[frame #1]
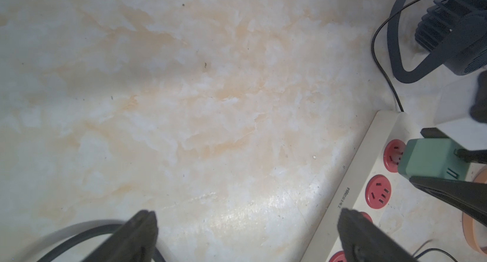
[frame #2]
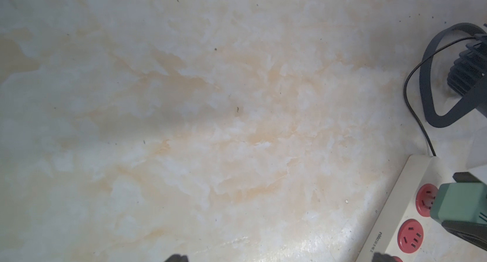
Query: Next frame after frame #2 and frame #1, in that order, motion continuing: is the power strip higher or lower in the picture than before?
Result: Higher
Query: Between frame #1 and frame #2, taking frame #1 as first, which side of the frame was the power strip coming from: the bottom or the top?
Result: The top
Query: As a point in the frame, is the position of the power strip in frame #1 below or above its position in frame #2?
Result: Above
